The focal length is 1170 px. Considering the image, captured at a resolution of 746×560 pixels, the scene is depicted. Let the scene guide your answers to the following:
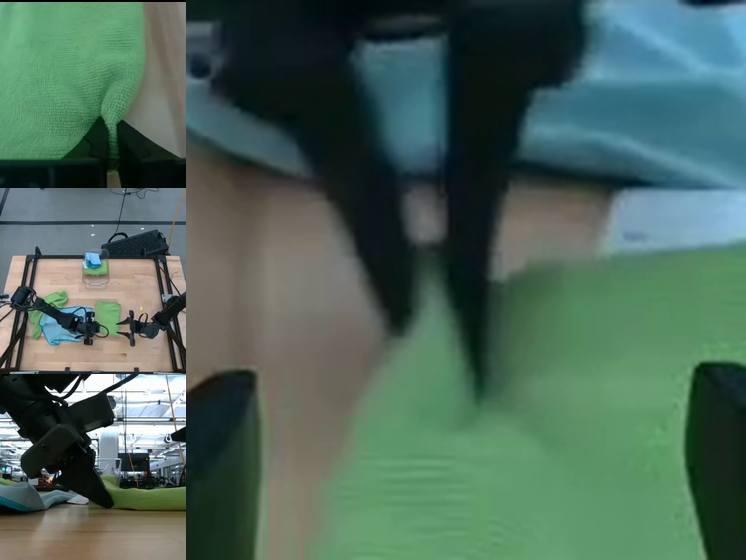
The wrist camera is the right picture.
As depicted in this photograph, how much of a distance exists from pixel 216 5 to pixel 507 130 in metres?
0.066

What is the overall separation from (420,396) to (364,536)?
0.033 meters

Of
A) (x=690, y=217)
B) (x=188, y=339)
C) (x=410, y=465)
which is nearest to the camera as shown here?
(x=410, y=465)

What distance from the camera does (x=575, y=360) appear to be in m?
0.252

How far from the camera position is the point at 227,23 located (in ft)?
0.742

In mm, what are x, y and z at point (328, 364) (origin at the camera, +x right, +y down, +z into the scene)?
(-31, 18, 254)

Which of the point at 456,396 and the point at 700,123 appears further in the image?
the point at 700,123

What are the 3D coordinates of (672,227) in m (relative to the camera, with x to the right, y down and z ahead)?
(0.048, -0.013, 0.285)

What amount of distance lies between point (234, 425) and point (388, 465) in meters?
0.142

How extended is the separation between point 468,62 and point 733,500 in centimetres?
14.2

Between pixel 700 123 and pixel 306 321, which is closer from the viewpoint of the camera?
pixel 306 321

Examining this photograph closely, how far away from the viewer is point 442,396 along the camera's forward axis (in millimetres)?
239

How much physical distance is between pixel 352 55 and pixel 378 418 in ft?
0.240

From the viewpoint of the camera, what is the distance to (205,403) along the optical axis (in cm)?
9.5

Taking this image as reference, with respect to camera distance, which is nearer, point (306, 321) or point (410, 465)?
point (410, 465)

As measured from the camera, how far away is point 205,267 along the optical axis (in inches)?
10.99

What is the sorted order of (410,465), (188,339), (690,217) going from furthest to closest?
(690,217), (188,339), (410,465)

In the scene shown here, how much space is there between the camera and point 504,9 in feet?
0.730

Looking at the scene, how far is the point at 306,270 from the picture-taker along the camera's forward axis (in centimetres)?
27.8

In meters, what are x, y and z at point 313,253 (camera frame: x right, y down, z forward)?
(-0.038, -0.007, 0.283)

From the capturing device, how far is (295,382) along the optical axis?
0.822 feet

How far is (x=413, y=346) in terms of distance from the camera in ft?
0.802

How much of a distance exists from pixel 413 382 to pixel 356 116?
5.6 cm
